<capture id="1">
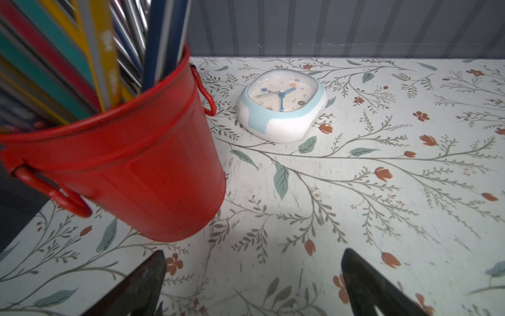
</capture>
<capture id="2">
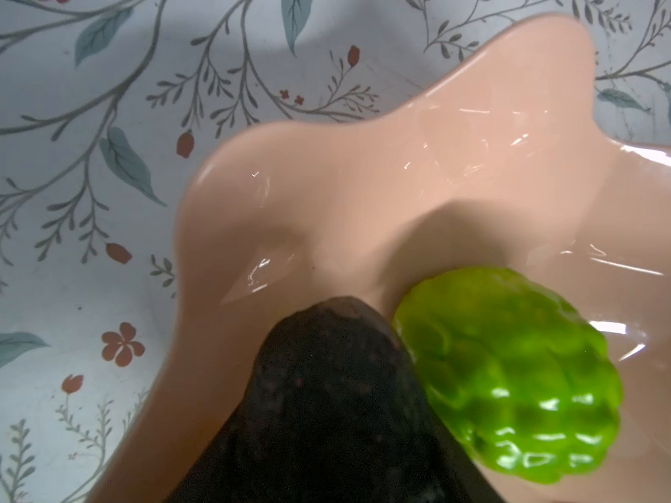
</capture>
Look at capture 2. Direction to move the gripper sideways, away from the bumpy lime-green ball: left.
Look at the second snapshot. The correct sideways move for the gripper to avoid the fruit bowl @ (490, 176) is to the left.
